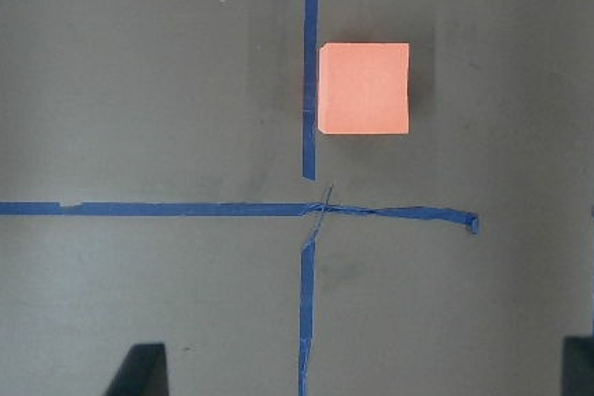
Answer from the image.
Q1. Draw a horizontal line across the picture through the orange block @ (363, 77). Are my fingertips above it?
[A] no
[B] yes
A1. A

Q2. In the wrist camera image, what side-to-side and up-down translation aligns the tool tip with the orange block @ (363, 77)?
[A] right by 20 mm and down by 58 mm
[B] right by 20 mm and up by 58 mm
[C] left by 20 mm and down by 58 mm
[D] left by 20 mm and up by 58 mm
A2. B

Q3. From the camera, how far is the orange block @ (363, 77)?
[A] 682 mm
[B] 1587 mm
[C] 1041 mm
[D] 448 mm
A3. D

